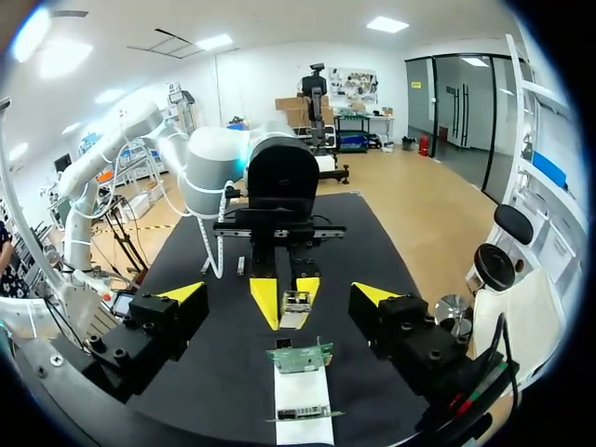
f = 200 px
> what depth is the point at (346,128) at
347.4 cm
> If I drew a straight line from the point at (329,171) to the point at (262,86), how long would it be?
217.9 cm
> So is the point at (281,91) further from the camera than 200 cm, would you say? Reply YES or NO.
YES
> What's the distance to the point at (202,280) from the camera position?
42.4 cm
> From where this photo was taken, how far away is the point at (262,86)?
295.4 cm
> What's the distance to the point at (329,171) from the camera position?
222.8 cm
